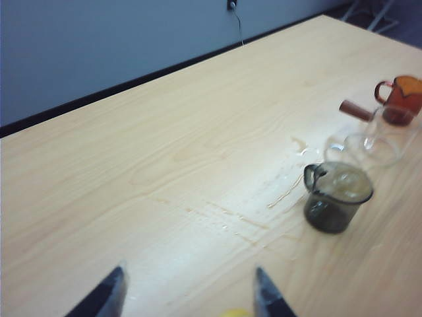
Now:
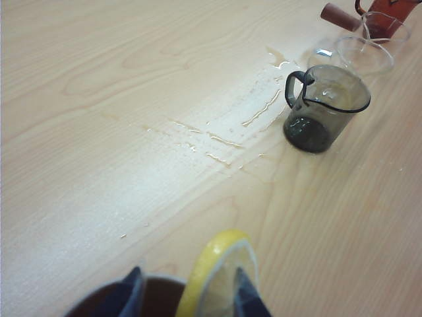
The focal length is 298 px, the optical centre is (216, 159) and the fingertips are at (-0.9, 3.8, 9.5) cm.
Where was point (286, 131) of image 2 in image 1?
[306, 213]
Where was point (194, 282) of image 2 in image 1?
out of view
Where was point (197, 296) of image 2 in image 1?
out of view
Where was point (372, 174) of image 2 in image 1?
[387, 253]
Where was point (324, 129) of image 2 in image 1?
[339, 213]
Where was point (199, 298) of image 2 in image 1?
out of view
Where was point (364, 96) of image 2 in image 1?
[369, 188]
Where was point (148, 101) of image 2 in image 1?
[192, 187]
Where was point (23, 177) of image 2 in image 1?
[99, 251]
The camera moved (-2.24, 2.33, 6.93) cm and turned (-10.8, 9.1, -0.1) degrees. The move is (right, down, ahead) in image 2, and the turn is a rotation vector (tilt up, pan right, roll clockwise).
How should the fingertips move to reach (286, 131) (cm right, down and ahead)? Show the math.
In image 1: (306, 213)
Lens distortion: small
With the camera's turn undone = (306, 213) rotated by (10.8, -9.1, 0.1) degrees = (255, 155)
Disparity in x = 255 − 286 = -31 px
Pixels from centre = 255 − 216 = 39 px
Depth = (focal length × move right − pixels from centre × move ahead) / disparity = (298 × (-2.24) − 39 × 6.93) / (-31) = (-667.52 − 270.27) / (-31) = -937.79 / (-31) = 30.3 cm
Right of the camera = (x − centre x) × depth / focal length = (286 − 216) × 30.3 / 298 = 7.1 cm
Down from the camera = (y − centre y) × depth / focal length = (131 − 159) × 30.3 / 298 = -2.8 cm
From the fingertips = (right, down, depth) − fingertips = (7.1, -2.8, 30.3) − (-0.9, 3.8, 9.5) = (8.0, -6.6, 20.8) cm
If I closed now, would that point be between the fingertips? no
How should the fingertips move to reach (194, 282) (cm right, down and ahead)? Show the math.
In image 1: out of view, so can't triangulate
Depth by eye ≈ 10.1 cm
Right of the camera = (x − centre x) × depth / focal length = (194 − 216) × 10.1 / 298 = -0.7 cm
Down from the camera = (y − centre y) × depth / focal length = (282 − 159) × 10.1 / 298 = 4.2 cm
From the fingertips = (right, down, depth) − fingertips = (-0.7, 4.2, 10.1) − (-0.9, 3.8, 9.5) = (0.2, 0.4, 0.6) cm
If I closed now, would that point be between the fingertips? yes
